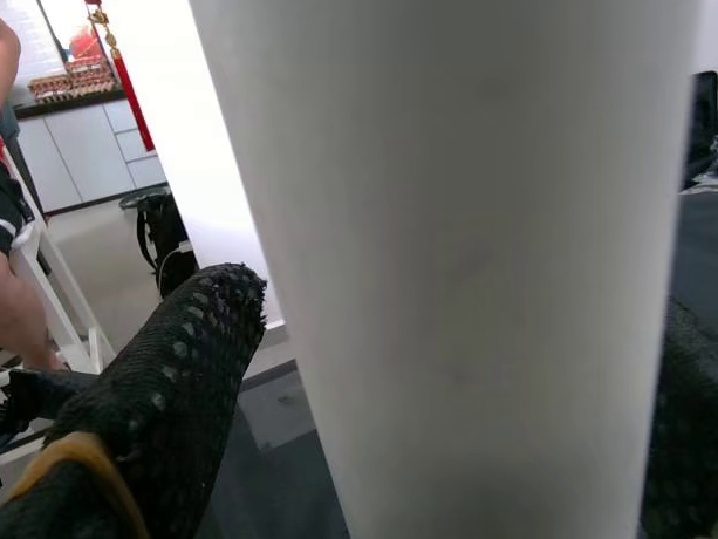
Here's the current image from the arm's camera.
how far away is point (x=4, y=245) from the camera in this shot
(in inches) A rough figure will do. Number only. 33
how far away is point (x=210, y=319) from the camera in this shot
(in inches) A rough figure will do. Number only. 3
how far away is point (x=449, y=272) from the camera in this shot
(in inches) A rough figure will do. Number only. 2
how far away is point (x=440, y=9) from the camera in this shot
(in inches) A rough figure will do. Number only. 2
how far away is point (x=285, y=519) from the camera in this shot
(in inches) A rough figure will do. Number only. 10
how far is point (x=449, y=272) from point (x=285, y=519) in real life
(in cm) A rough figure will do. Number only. 26
